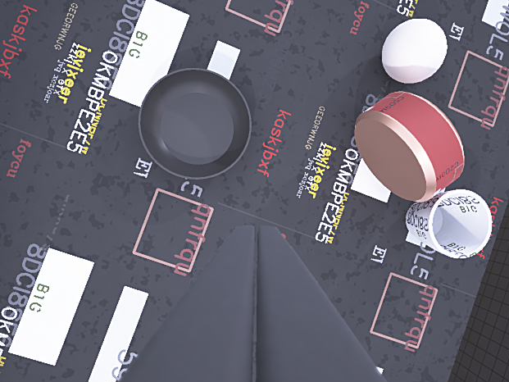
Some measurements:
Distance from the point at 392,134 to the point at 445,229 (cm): 12.7 cm
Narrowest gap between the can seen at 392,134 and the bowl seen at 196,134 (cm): 8.5 cm
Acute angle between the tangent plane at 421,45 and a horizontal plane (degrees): 21°
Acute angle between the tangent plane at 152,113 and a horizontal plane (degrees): 52°
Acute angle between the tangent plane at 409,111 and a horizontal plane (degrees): 38°
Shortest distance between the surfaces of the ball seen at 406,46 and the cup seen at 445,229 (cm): 9.6 cm
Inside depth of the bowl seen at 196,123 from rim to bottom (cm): 2.0 cm
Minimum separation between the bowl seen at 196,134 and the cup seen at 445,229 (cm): 15.3 cm
